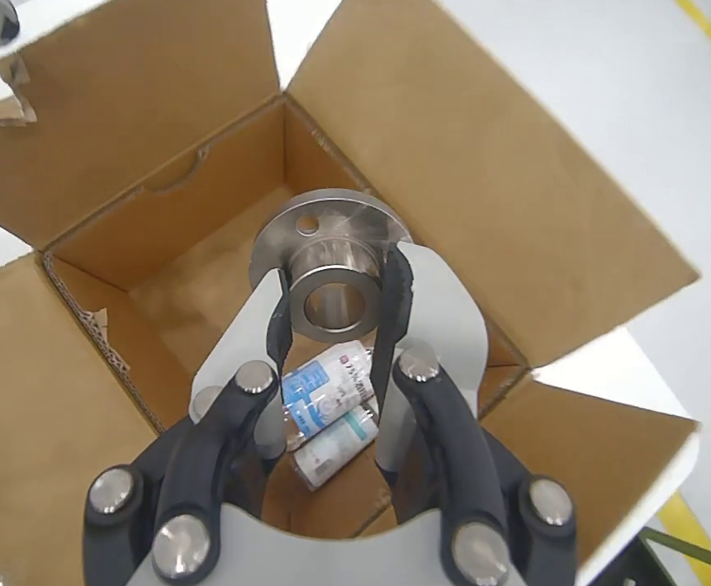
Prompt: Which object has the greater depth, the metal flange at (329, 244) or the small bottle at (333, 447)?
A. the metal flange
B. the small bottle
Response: B

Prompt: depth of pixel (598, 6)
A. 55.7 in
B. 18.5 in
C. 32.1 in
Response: A

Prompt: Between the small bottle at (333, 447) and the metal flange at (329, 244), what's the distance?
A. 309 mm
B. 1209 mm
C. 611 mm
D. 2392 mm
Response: A

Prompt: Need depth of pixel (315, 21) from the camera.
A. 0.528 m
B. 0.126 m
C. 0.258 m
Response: A

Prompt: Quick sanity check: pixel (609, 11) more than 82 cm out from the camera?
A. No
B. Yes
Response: B

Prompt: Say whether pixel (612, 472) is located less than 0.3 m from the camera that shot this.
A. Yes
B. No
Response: A

